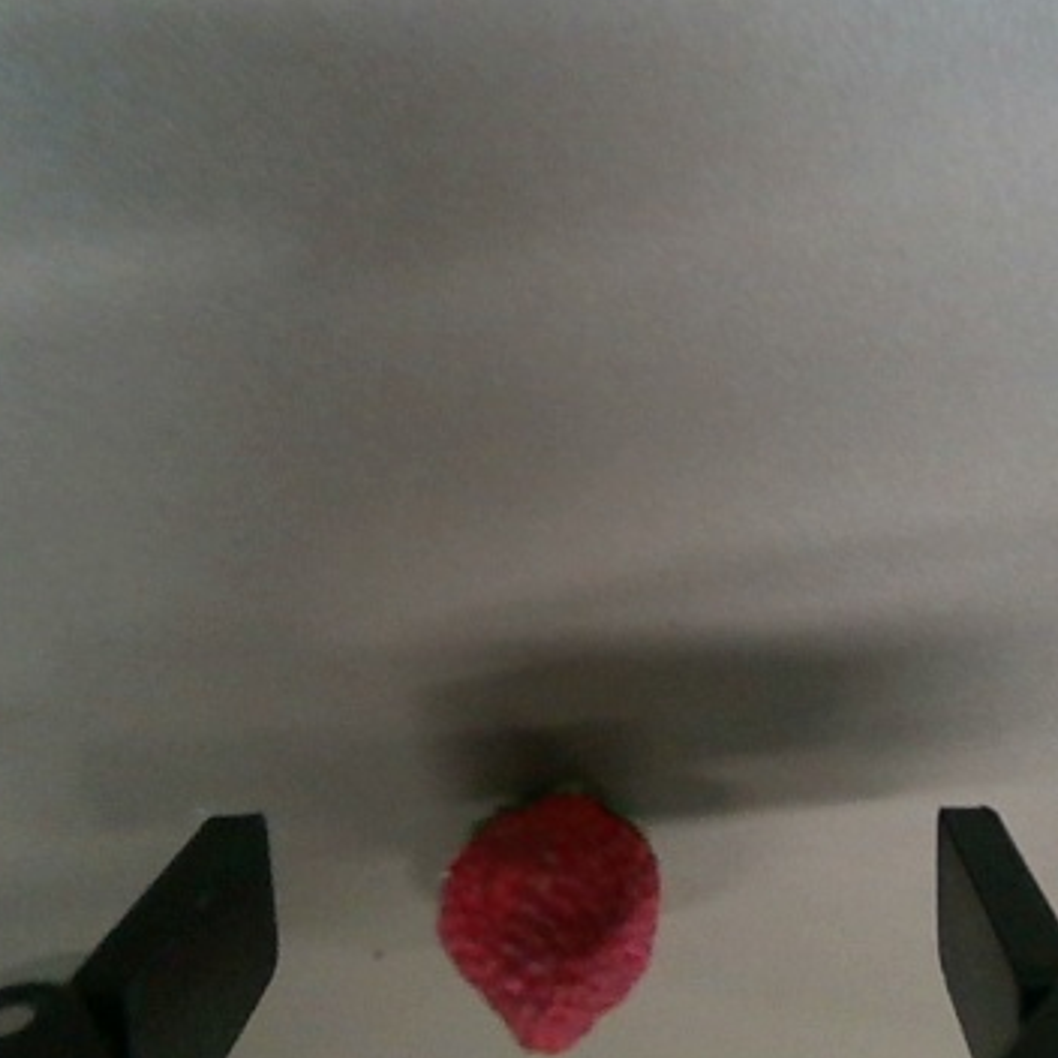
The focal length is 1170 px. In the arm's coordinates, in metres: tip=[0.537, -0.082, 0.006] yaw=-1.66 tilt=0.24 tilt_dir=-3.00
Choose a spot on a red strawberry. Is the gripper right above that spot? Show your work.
Red strawberry: pixel (551, 897)
Where the gripper would land: (607, 811)
Offset right in the image: about -0.007 m
Offset up in the image: about -0.007 m
Image right, in the arm's axes = (cos(yaw), sin(yaw)) = (cos(-1.66), sin(-1.66)) = (-0.089, -0.996)
Image up, in the arm's axes = (-sin(yaw), cos(yaw)) = (0.996, -0.089)
Move = offset right * image right + offset up * image up = -0.007 * (-0.089, -0.996) + (-0.007) * (0.996, -0.089) = (-0.006, 0.008) m
New position = tip + move = (0.537, -0.082) + (-0.006, 0.008) = (0.531, -0.074) m
Distance to move = sqrt((-0.006)^2 + 0.008^2) = 0.010 m
Lined up (within 0.02 m)? 0.010 < 0.02, so yes
